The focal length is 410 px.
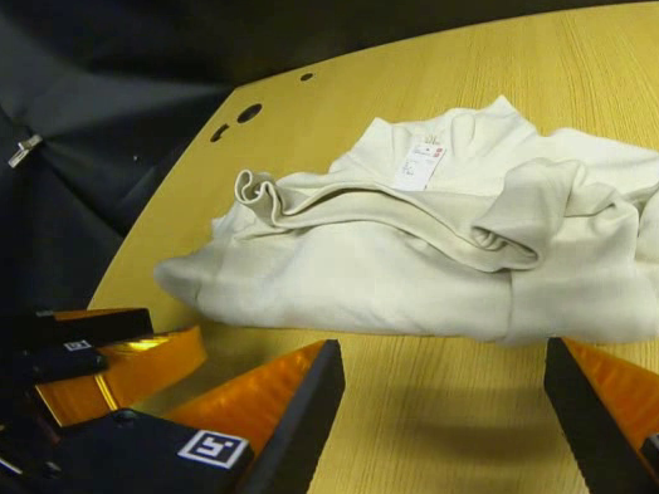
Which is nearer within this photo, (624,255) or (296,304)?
(624,255)

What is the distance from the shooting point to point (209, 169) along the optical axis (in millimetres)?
672

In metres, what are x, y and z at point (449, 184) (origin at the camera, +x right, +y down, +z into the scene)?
(0.114, -0.067, 0.368)

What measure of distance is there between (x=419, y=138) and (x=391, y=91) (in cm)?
16.7

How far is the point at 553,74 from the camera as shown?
1.267ft

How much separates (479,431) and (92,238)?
39.98 inches

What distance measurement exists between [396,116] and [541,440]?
1.476 feet

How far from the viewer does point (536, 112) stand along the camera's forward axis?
372 millimetres

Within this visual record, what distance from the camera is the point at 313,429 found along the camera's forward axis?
117mm

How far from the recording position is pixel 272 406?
0.11 metres

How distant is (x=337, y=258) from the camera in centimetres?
33.3

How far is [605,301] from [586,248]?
0.143ft

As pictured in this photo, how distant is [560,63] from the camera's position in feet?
1.28

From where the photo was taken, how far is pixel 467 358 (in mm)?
257

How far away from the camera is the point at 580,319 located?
21.1 centimetres

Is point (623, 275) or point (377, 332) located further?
point (377, 332)

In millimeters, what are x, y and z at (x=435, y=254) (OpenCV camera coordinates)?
(79, 7, 294)

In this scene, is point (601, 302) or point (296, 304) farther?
point (296, 304)

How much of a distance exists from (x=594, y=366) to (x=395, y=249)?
0.690ft

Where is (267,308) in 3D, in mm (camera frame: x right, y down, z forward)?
(-57, 62, 353)

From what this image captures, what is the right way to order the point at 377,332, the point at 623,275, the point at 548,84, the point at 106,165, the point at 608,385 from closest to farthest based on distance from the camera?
the point at 608,385 → the point at 623,275 → the point at 377,332 → the point at 548,84 → the point at 106,165

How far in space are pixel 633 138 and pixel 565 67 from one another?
0.566 feet

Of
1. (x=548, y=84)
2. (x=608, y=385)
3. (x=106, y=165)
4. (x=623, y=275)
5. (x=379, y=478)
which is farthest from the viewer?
(x=106, y=165)
